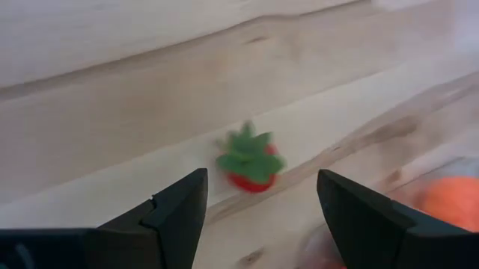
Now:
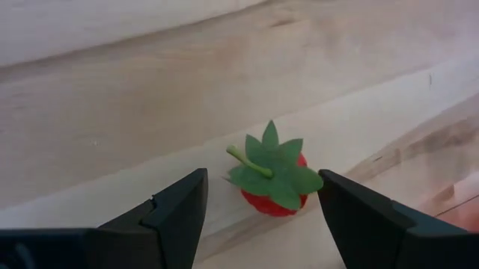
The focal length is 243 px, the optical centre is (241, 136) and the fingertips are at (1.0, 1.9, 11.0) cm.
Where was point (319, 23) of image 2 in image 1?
[288, 39]
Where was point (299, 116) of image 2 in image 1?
[273, 115]
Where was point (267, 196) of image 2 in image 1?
[246, 176]
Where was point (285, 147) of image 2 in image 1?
[257, 140]
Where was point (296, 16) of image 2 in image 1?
[270, 33]
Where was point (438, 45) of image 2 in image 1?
[385, 55]
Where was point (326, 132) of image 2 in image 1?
[294, 127]
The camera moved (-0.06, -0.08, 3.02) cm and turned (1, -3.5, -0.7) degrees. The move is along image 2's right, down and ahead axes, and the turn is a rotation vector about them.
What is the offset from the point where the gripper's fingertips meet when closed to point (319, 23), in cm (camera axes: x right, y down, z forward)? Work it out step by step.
Same point in image 1: (288, 39)
Lens distortion: small
Without the rotation = (288, 39) rotated by (-1, 3.5, 0.7) degrees = (304, 43)
Parallax in y = 43 − 23 = 20 px
Pixels from centre = 43 − 136 = -93 px
Depth = (focal length × move down − pixels from centre × move ahead) ÷ parallax = (243 × (-0.08) − (-93) × 3.02) ÷ 20 = (-19.44 − (-280.86)) ÷ 20 = 261.42 ÷ 20 = 13.1 cm
Right of the camera = (x − centre x) × depth ÷ focal length = (319 − 241) × 13.1 ÷ 243 = 4.2 cm
Down from the camera = (y − centre y) × depth ÷ focal length = (23 − 136) × 13.1 ÷ 243 = -6.1 cm
From the fingertips = (right, down, depth) − fingertips = (4.2, -6.1, 13.1) − (1.0, 1.9, 11.0) = (3.2, -8.0, 2.1) cm
Between the fingers? no
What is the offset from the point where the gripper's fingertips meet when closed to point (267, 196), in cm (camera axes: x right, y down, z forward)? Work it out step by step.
Same point in image 1: (246, 176)
Lens distortion: small
Without the rotation = (246, 176) rotated by (-1, 3.5, 0.7) degrees = (260, 181)
Parallax in y = 181 − 196 = -15 px
Pixels from centre = 181 − 136 = 45 px
Depth = (focal length × move down − pixels from centre × move ahead) ÷ parallax = (243 × (-0.08) − 45 × 3.02) ÷ (-15) = (-19.44 − 135.9) ÷ (-15) = -155.34 ÷ (-15) = 10.4 cm
Right of the camera = (x − centre x) × depth ÷ focal length = (267 − 241) × 10.4 ÷ 243 = 1.1 cm
Down from the camera = (y − centre y) × depth ÷ focal length = (196 − 136) × 10.4 ÷ 243 = 2.6 cm
From the fingertips = (right, down, depth) − fingertips = (1.1, 2.6, 10.4) − (1.0, 1.9, 11.0) = (0.1, 0.7, -0.6) cm
Between the fingers? yes
